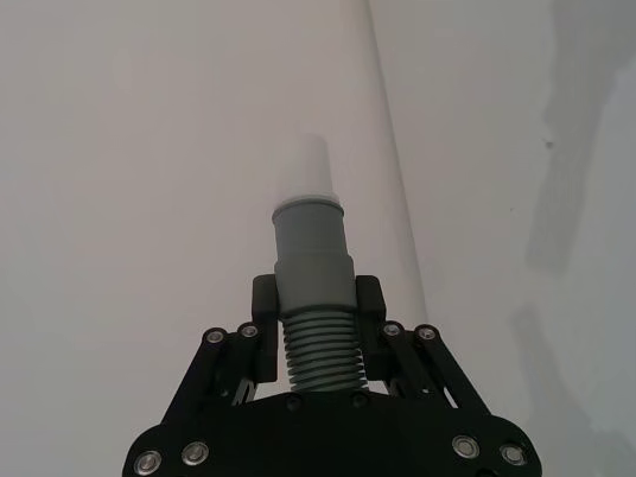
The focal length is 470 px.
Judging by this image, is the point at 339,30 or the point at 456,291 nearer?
the point at 456,291

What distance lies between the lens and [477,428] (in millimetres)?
101

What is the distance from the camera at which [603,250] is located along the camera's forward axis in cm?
22.5

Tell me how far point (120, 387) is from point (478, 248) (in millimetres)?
300

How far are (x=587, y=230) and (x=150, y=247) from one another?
32.7cm

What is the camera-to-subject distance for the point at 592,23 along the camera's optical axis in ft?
0.77

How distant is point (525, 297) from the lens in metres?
0.26

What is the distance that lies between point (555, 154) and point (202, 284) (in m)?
0.29

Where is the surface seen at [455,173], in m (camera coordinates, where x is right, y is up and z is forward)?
(0.092, 0.043, 0.317)

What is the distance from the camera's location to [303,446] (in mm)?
95

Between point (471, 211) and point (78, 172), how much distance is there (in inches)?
12.84

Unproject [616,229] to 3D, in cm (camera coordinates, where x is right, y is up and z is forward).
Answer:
(13.8, 0.4, 21.9)

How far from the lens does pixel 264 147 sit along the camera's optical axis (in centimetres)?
44.7

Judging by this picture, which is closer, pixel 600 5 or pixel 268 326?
pixel 268 326

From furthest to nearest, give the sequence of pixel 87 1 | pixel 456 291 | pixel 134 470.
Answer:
pixel 87 1 > pixel 456 291 > pixel 134 470

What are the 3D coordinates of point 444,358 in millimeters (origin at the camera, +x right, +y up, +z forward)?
(35, -34, 132)

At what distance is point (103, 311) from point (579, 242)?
1.145ft

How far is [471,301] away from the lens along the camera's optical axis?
29.7 cm

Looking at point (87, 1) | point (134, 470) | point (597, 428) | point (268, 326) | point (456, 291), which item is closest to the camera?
point (134, 470)

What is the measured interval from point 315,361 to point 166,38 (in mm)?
403

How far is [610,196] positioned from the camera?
0.22m

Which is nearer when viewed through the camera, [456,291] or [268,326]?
[268,326]

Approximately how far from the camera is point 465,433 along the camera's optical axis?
100mm
